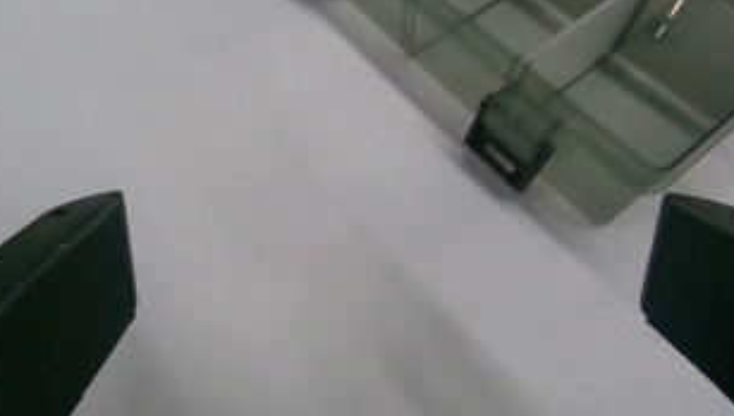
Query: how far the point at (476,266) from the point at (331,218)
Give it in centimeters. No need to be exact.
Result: 5 cm or so.
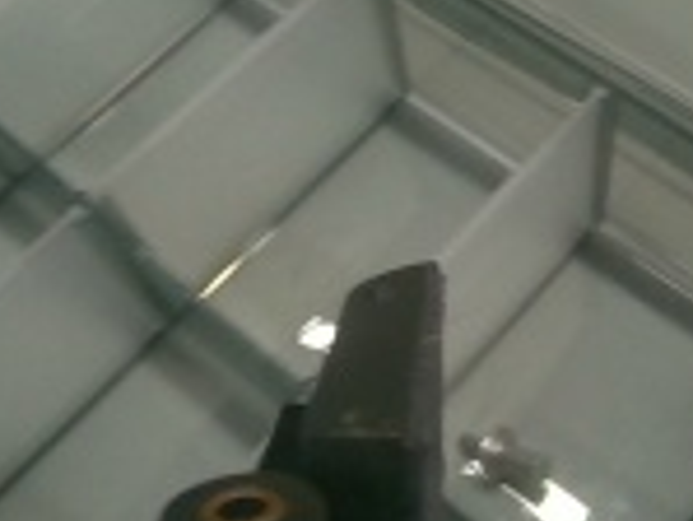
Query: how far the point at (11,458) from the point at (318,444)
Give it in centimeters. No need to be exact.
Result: 12 cm or so.
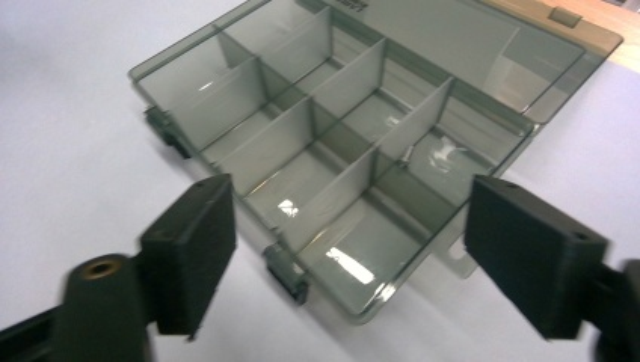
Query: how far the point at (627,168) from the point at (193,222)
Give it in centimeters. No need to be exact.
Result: 24 cm or so.
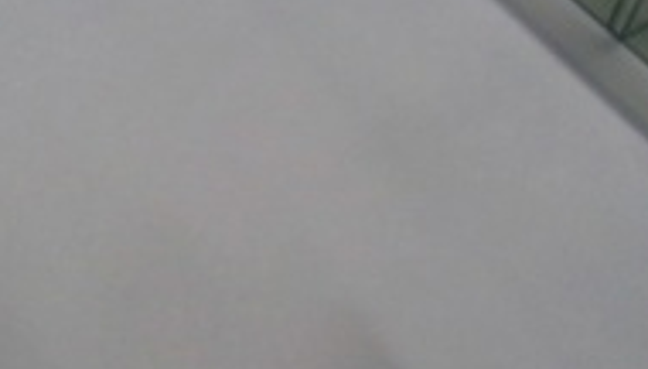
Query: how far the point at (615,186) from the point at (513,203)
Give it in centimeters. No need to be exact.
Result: 2 cm or so.
